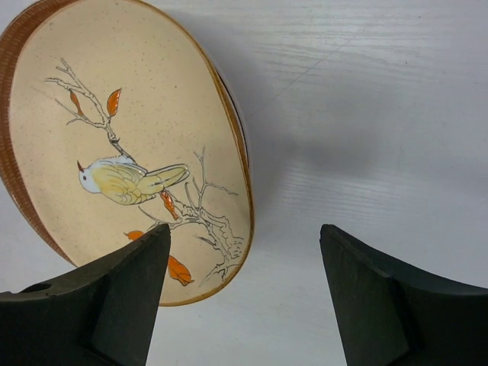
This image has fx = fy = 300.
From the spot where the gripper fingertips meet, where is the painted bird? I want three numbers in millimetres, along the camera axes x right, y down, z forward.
(-87, -25, 68)
